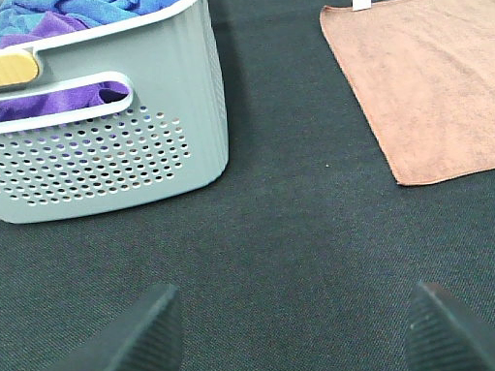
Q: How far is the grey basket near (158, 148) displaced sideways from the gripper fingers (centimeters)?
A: 11.1cm to the left
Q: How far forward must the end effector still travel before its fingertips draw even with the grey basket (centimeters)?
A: 29.5cm
